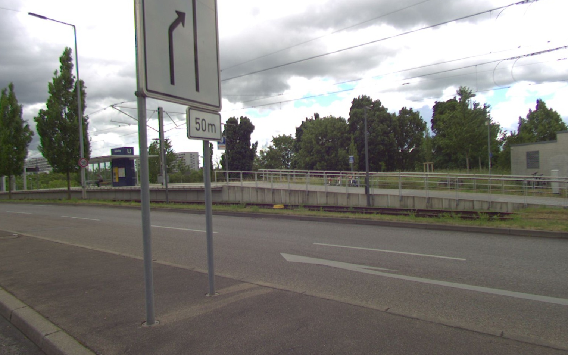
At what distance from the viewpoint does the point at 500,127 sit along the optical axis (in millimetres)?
33889

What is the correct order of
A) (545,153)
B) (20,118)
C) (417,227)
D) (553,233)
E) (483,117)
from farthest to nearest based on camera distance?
(20,118), (483,117), (545,153), (417,227), (553,233)

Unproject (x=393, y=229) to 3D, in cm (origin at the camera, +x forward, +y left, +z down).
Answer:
(998, -291, 134)

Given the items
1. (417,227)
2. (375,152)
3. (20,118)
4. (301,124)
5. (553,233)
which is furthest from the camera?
(301,124)

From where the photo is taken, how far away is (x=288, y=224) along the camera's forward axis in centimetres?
1139

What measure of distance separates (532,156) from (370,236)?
86.9ft

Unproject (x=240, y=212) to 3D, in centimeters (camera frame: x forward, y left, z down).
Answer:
(1398, 162, 129)

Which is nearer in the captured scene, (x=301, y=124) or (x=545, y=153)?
(x=545, y=153)

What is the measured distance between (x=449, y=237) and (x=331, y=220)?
376 centimetres

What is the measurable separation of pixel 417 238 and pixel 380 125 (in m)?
37.4

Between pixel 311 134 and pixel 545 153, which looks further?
pixel 311 134

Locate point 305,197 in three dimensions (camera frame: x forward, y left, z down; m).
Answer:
(20.36, -1.14, 1.05)

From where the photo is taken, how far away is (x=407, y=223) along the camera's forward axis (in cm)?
1032

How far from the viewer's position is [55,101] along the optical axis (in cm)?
2504

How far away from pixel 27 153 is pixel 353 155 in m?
30.6

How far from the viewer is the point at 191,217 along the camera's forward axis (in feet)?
46.6

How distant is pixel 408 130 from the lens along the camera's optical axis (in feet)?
151

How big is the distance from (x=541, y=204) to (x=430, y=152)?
71.8ft

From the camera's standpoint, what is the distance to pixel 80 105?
2357 cm

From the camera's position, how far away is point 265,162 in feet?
142

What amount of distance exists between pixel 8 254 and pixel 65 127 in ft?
68.4

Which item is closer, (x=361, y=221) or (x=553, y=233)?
(x=553, y=233)

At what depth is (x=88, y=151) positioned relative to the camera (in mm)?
26351
